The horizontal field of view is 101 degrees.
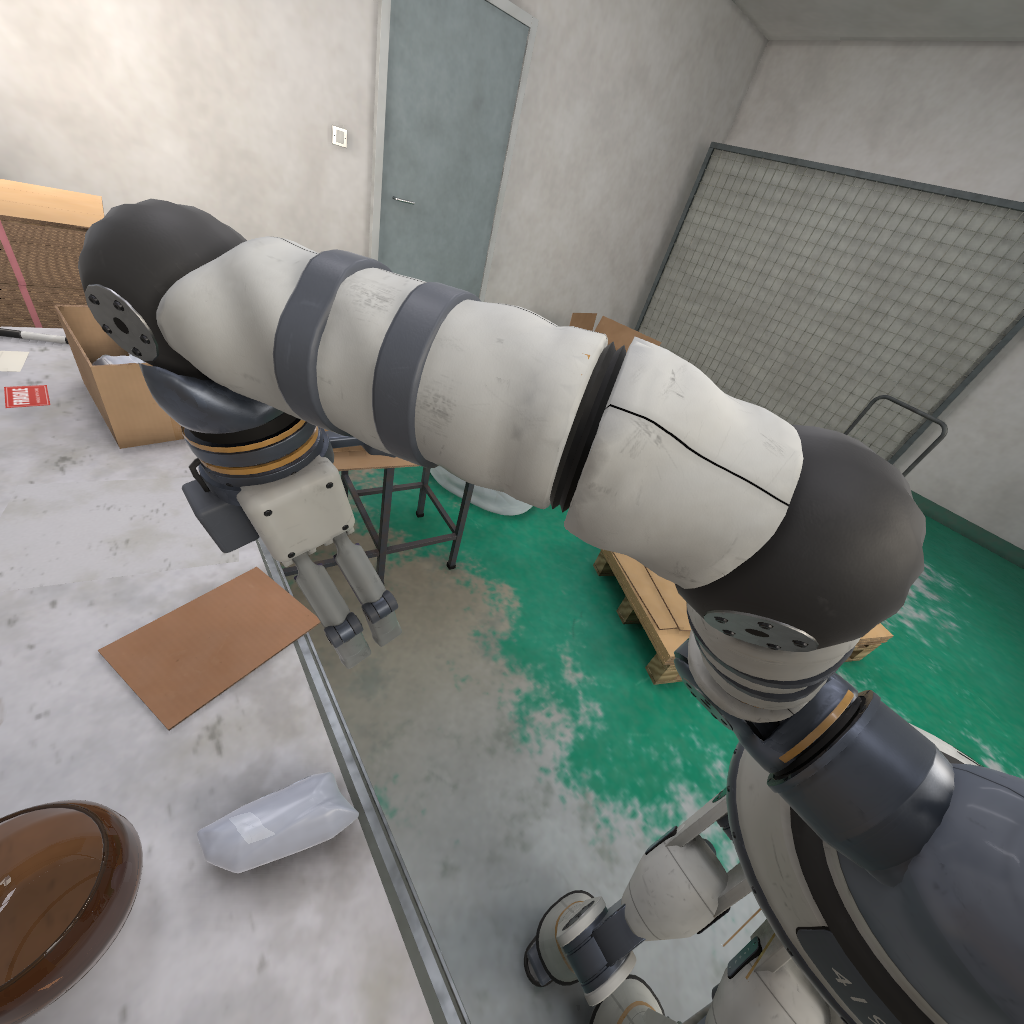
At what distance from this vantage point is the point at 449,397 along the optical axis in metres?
0.14

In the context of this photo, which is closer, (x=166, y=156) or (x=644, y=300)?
(x=166, y=156)

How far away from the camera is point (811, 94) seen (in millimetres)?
3562

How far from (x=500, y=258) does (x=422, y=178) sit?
0.87 meters

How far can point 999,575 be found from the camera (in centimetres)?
301.1

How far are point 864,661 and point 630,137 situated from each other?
4168 mm

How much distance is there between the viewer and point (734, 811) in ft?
1.53

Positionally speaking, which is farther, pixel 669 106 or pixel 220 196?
pixel 669 106

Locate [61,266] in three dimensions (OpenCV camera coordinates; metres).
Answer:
(-1.263, -0.688, 1.181)

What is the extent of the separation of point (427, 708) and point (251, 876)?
916 mm

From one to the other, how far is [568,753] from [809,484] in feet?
4.49

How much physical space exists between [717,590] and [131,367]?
3.223ft

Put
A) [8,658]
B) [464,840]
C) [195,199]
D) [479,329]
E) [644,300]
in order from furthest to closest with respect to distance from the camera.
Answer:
[644,300] > [195,199] > [464,840] > [8,658] > [479,329]

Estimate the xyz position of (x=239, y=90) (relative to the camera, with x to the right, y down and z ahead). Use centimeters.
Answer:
(-136.9, -211.8, 211.5)

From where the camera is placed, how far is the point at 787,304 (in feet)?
12.40

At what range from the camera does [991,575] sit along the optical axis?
9.770 ft

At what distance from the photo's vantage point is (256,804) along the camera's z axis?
0.40 metres

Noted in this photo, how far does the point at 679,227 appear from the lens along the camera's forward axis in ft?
13.61

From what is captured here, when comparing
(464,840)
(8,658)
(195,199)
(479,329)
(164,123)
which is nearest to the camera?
(479,329)

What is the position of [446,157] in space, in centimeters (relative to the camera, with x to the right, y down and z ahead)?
(-43.5, -235.3, 279.4)

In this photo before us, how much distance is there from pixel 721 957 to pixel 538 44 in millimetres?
4457

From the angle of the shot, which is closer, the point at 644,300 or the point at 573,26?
the point at 573,26

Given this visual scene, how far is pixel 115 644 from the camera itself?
52.5 centimetres
